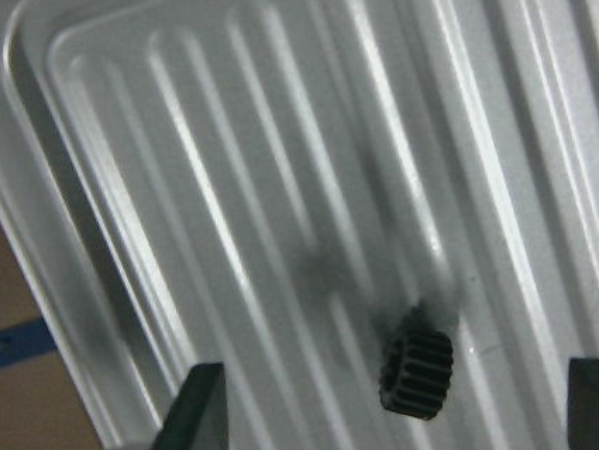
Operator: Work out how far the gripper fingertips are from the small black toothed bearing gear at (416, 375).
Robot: 0.6 centimetres
